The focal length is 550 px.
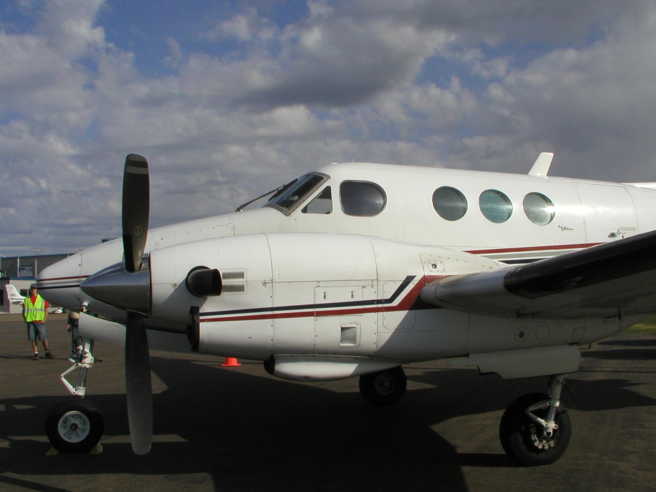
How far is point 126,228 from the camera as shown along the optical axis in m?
4.75

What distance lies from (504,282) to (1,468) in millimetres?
5132

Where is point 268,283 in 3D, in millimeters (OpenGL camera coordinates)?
(-523, -325, -4820)

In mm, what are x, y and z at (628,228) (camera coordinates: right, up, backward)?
(3813, 225, -6929)

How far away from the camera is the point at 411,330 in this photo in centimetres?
513

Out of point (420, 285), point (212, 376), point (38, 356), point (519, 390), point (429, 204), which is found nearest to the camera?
point (420, 285)

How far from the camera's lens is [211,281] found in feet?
15.1

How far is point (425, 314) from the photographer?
16.9 feet

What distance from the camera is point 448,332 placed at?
207 inches

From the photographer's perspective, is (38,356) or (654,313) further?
(38,356)

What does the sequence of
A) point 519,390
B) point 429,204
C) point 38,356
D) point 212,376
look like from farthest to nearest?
point 38,356 > point 212,376 > point 519,390 > point 429,204

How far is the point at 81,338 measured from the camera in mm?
6249

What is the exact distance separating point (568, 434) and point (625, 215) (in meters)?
3.03

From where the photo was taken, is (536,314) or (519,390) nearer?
(536,314)

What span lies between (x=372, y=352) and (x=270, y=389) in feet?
16.2

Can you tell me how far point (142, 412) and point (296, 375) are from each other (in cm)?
140

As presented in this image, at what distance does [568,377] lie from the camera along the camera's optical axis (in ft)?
34.2

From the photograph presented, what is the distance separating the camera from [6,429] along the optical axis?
7.09 meters

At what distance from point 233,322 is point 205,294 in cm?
35

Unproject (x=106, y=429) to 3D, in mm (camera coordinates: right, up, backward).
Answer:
(-2813, -2335, -7063)

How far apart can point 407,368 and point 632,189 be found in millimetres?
6284

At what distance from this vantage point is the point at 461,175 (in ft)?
21.9

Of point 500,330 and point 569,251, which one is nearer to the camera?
point 500,330
